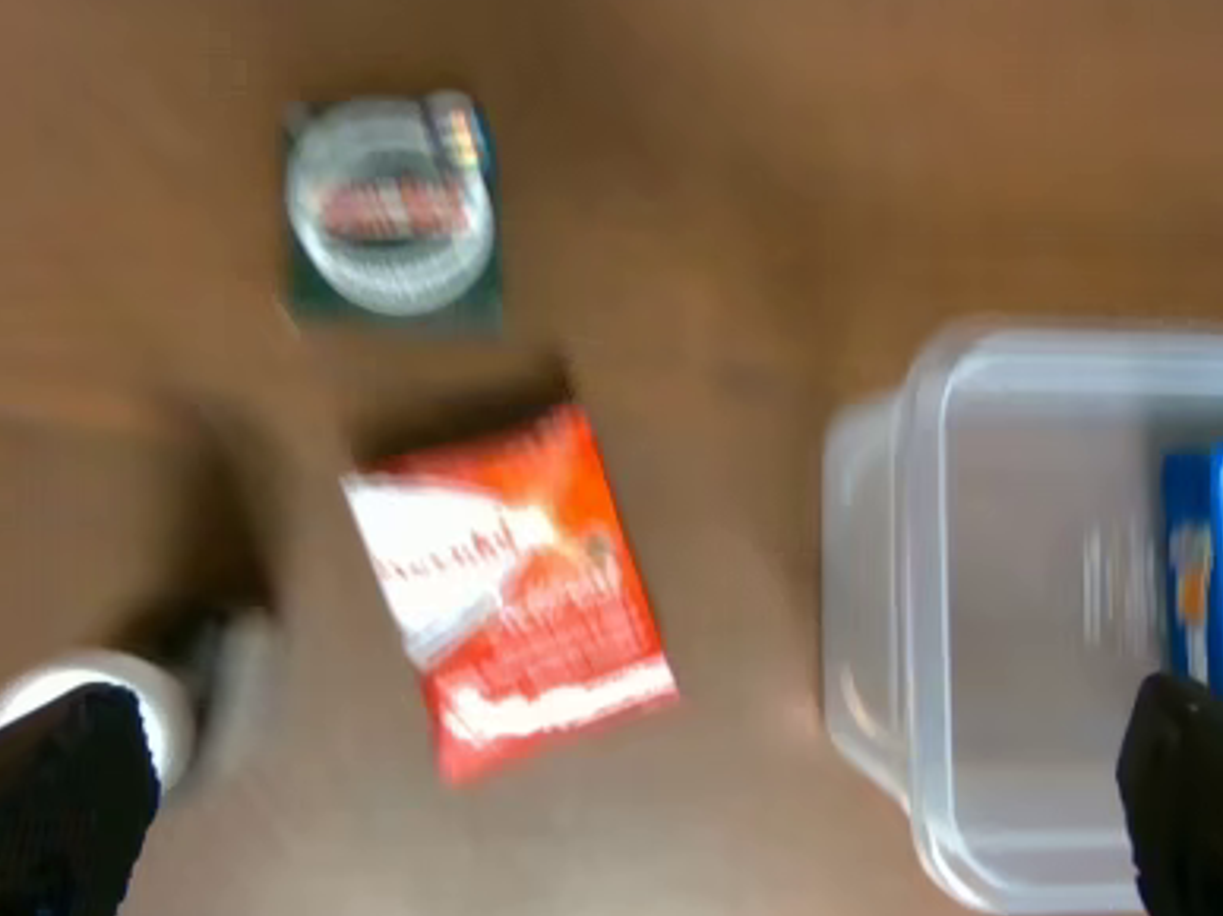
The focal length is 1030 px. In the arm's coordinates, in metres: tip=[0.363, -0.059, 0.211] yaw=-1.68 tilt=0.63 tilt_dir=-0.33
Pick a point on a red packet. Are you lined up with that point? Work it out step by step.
Red packet: pixel (488, 513)
Spot straight below the gripper: (494, 596)
Gap right in the picture ≈ -0.002 m
Gap up in the picture ≈ 0.022 m
Picture right, in the arm's axes = (cos(yaw), sin(yaw)) = (cos(-1.68), sin(-1.68)) = (-0.109, -0.994)
Picture up, in the arm's axes = (-sin(yaw), cos(yaw)) = (0.994, -0.109)
Move = gap right * picture right + gap up * picture up = -0.002 * (-0.109, -0.994) + 0.022 * (0.994, -0.109) = (0.022, 0.000) m
Goal = tip + move = (0.363, -0.059) + (0.022, 0.000) = (0.385, -0.059) m
Length of the move = sqrt(0.022^2 + 0.000^2) = 0.022 m
Lined up (within 0.02 m)? 0.022 >= 0.02, so no
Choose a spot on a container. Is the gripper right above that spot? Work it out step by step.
Container: pixel (993, 655)
Spot straight below the gripper: (494, 596)
Gap right in the picture ≈ 0.162 m
Gap up in the picture ≈ -0.020 m
Picture right, in the arm's axes = (cos(yaw), sin(yaw)) = (cos(-1.68), sin(-1.68)) = (-0.109, -0.994)
Picture up, in the arm's axes = (-sin(yaw), cos(yaw)) = (0.994, -0.109)
Move = gap right * picture right + gap up * picture up = 0.162 * (-0.109, -0.994) + (-0.020) * (0.994, -0.109) = (-0.038, -0.159) m
Goal = tip + move = (0.363, -0.059) + (-0.038, -0.159) = (0.325, -0.218) m
Length of the move = sqrt((-0.038)^2 + (-0.159)^2) = 0.163 m
Lined up (within 0.02 m)? 0.163 >= 0.02, so no
